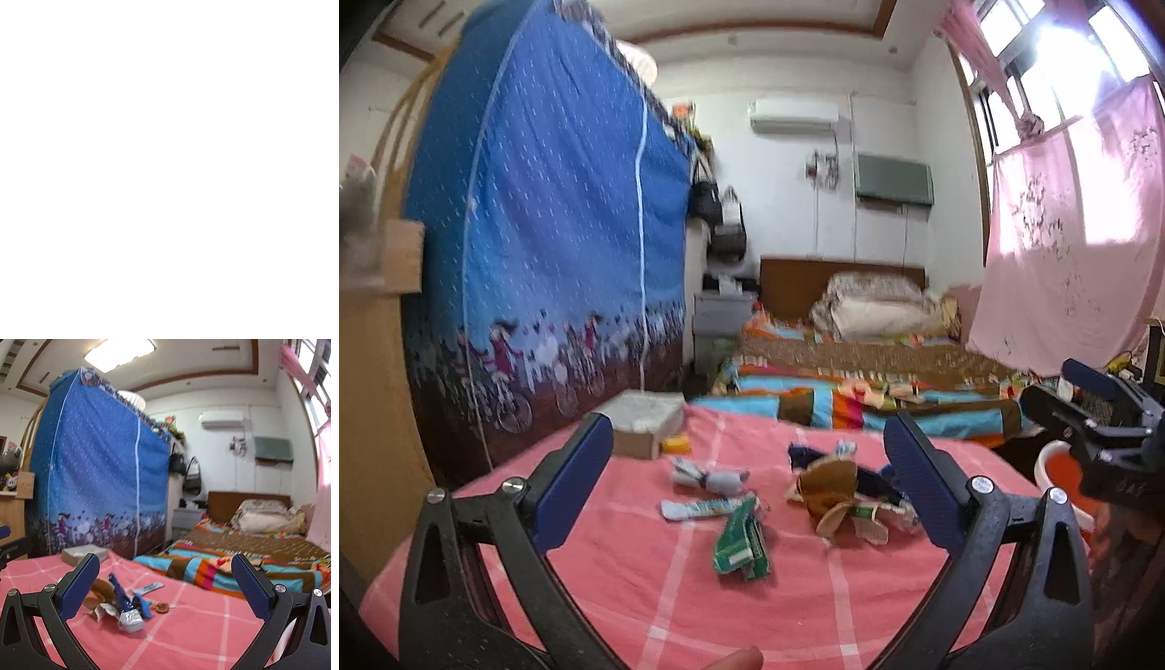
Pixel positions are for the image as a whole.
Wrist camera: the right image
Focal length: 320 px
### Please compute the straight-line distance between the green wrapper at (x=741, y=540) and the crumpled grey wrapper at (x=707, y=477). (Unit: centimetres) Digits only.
8.6

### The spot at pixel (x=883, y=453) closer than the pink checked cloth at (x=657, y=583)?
No

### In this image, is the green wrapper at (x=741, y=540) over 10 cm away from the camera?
Yes

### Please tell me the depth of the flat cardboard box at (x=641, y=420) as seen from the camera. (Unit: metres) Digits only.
0.330

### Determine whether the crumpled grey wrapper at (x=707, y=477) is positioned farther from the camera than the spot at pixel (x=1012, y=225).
No

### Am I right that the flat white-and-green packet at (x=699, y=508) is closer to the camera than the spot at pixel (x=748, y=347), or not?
Yes

